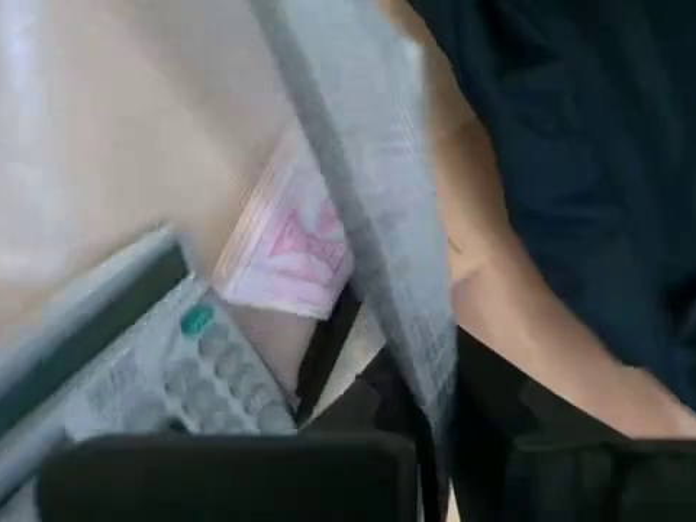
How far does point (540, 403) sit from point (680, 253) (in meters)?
0.32

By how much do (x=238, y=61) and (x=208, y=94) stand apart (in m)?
0.03

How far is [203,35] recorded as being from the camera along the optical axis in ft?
0.84

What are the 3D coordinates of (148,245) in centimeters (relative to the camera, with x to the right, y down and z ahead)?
(-10.3, -0.8, 25.4)

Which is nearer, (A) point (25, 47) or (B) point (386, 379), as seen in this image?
(B) point (386, 379)

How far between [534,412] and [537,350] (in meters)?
0.27

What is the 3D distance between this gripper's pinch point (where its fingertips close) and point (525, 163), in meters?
0.18

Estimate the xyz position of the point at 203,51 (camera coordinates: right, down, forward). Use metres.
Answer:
(-0.076, -0.112, 0.257)

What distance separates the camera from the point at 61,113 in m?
0.25

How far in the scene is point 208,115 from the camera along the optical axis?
0.26 metres

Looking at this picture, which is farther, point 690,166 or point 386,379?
point 690,166

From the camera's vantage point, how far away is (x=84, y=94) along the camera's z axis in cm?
24.9

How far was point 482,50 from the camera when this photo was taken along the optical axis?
23.8 centimetres

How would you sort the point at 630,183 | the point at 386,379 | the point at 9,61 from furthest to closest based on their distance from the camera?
the point at 630,183 > the point at 9,61 > the point at 386,379

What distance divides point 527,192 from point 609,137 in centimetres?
8.2

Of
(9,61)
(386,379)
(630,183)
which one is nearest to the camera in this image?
(386,379)

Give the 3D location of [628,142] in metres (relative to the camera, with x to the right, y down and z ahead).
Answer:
(0.184, -0.078, 0.292)

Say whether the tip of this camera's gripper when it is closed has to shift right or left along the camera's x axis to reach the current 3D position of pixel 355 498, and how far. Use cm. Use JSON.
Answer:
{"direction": "left", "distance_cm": 2.0}

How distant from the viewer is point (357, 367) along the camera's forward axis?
0.28 meters

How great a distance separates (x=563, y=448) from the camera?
45mm

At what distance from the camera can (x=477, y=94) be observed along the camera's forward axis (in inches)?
9.54

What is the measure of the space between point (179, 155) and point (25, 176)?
7.3 centimetres

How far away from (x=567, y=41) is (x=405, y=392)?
291 mm

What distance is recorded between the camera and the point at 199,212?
262 mm

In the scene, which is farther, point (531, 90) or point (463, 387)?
point (531, 90)

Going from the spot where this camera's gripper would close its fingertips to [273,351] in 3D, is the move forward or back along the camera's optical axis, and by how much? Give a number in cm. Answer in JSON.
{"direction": "forward", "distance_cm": 16.5}

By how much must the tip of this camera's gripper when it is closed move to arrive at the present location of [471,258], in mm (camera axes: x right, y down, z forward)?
(58, -20, 183)
